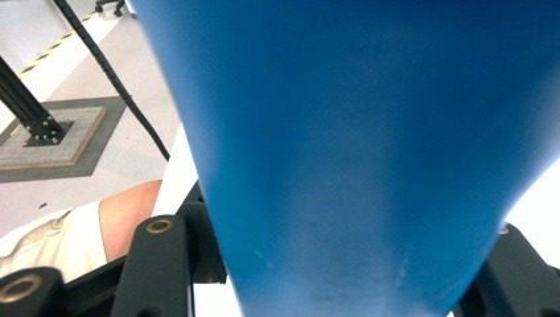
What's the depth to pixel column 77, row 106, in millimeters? 1155 mm
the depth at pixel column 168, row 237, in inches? 2.9 in
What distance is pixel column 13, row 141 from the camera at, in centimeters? 102.8 cm
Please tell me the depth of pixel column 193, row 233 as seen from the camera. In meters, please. 0.086 m
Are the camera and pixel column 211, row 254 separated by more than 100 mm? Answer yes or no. No
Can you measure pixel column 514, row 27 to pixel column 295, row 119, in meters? 0.026 m
